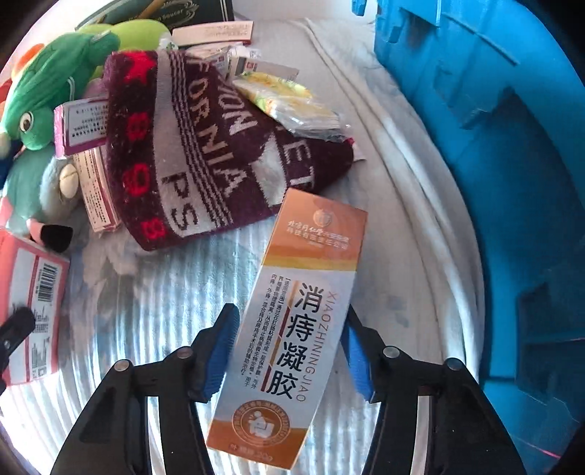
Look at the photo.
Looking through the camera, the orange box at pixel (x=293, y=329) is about 9 cm away.
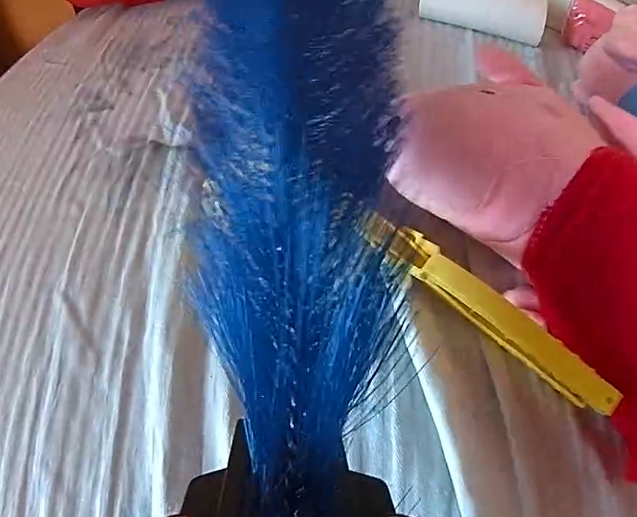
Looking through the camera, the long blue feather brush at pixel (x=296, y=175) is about 11 cm away.
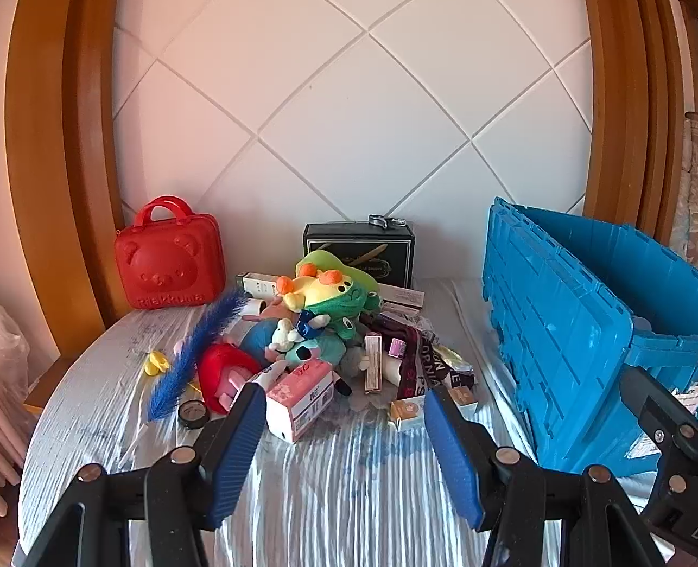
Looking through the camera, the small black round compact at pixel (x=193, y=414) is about 50 cm away.
